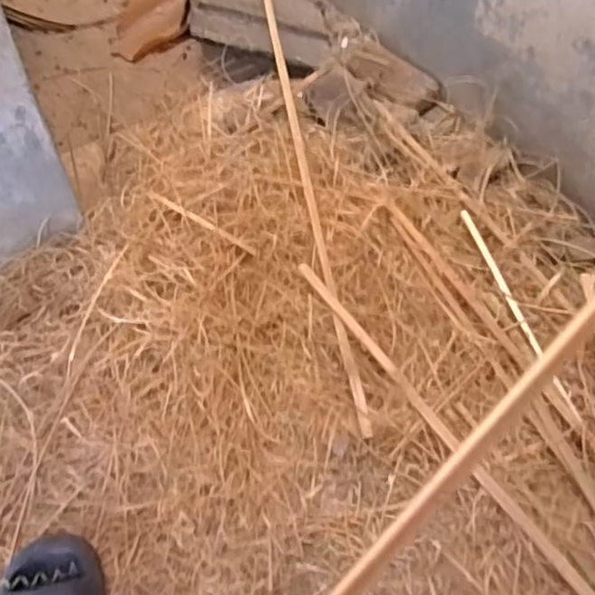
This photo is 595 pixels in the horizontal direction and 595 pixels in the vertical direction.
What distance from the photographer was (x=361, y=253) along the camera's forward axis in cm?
100.0

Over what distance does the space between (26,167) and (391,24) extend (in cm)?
75.0

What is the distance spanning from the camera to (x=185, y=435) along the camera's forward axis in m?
0.857

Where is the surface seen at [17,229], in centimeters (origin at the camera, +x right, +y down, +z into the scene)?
(-39.7, -9.8, 89.4)

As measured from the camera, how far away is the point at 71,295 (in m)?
0.948

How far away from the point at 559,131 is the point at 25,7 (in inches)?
42.99

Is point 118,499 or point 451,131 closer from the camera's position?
point 118,499

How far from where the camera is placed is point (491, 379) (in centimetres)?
89.5

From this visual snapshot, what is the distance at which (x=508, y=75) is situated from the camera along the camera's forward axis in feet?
3.418

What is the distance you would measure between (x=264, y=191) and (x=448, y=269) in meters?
0.302

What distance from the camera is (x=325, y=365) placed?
92.7 cm

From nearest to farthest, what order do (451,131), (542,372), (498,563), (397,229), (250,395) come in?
(542,372), (498,563), (250,395), (397,229), (451,131)

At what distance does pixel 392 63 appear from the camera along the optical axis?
1201 millimetres

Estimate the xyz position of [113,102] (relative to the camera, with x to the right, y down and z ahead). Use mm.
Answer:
(-347, -371, 1177)

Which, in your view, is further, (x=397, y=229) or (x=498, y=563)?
(x=397, y=229)

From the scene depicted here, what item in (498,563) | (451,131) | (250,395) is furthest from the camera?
(451,131)

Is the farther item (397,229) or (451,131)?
(451,131)

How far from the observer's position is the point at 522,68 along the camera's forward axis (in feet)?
3.313

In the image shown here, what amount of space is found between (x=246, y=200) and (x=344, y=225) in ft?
0.515

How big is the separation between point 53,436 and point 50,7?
94.8cm

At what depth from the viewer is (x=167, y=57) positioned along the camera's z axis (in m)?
1.252

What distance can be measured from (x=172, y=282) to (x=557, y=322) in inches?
21.82

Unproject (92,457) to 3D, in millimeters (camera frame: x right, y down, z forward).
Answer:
(-271, 205, 863)
